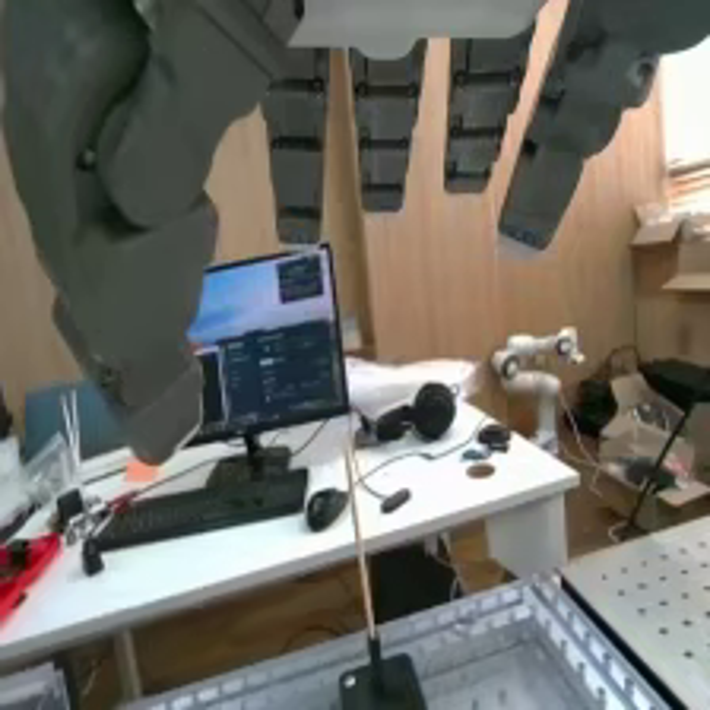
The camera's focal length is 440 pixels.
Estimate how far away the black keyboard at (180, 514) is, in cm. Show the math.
Real span ≈ 43.8 cm
Opposite edges: (104, 530), (306, 489)
Apparent span = √((306 − 104)² + (530 − 489)²) = 206 px
Distance = focal length × real span ÷ apparent span = 440 × 43.8 ÷ 206 = 93.6 cm
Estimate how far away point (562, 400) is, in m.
3.03
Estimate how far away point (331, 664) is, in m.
0.43
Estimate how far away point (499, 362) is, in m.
2.64
